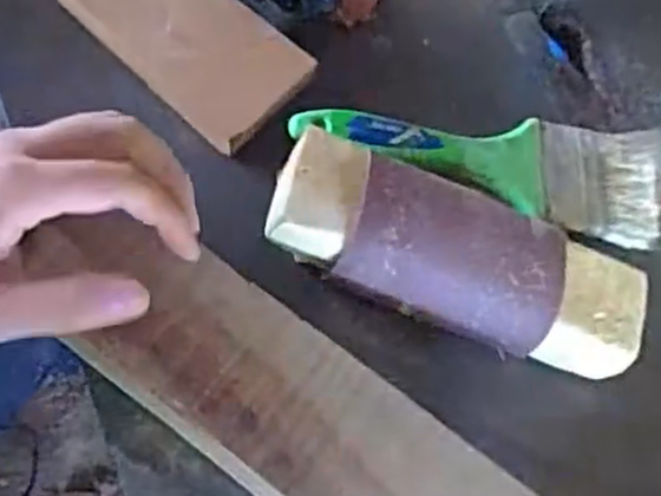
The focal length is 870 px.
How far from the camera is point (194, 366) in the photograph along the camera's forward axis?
36.4 centimetres

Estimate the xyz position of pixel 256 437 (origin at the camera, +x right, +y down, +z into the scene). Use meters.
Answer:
(-0.032, 0.076, 0.359)

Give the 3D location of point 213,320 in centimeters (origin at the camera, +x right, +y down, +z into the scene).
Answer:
(-5.2, 3.1, 37.5)

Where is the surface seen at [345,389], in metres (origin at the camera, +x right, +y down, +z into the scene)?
(0.004, 0.059, 0.376)

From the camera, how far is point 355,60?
48.5 cm

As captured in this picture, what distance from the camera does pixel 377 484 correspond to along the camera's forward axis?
1.193 feet

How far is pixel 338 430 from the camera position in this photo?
1.209ft

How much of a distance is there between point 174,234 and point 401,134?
14.7 cm

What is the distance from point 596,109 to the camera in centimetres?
52.0

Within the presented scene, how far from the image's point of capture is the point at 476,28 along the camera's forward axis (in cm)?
52.4

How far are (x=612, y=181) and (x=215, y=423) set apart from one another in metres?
0.251

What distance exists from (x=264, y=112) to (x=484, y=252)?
0.432 ft

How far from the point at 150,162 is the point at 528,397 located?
217 millimetres

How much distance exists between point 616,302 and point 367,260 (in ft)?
0.387

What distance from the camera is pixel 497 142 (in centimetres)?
46.8

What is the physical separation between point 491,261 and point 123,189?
168mm

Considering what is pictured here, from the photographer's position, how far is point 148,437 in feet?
1.267

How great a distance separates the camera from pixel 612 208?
0.472 meters
